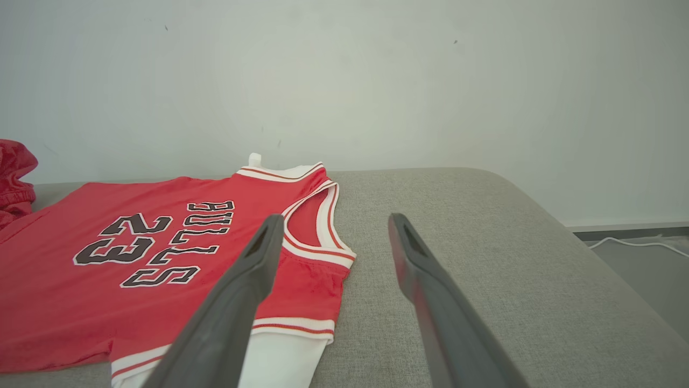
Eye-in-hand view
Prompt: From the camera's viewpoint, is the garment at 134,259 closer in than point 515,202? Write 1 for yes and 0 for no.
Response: 1

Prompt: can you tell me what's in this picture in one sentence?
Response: a red sleeveless jersey with white trim and black lettering lies on a grey surface in front of a pale wall, with two dark gripper fingers in the foreground and another bit of red cloth at the left edge.

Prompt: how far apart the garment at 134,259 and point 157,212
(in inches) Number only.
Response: 3.5

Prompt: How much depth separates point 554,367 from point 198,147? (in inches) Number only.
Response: 16.5

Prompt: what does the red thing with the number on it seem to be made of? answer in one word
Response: fabric

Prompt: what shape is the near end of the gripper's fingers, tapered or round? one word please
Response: tapered

